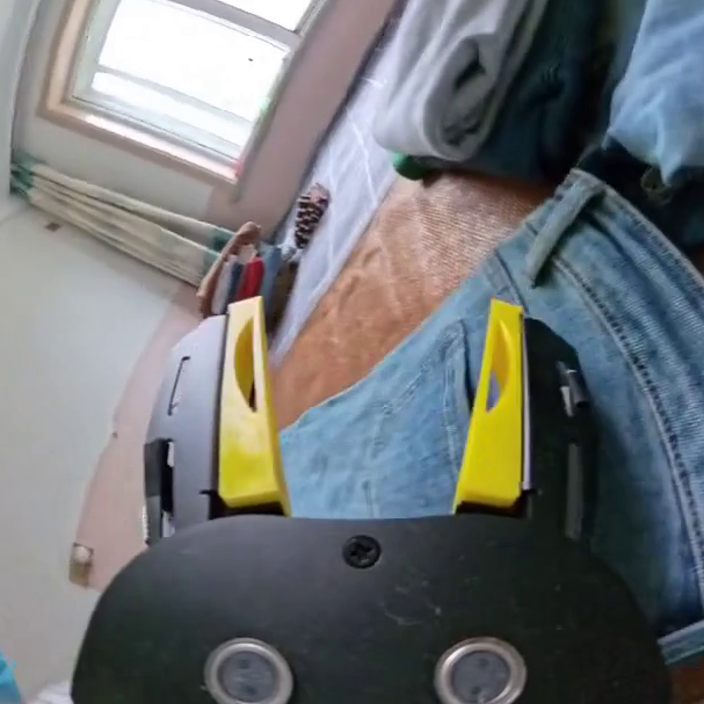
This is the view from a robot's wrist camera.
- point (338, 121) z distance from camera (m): 2.21
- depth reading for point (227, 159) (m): 2.89
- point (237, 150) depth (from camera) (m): 2.90
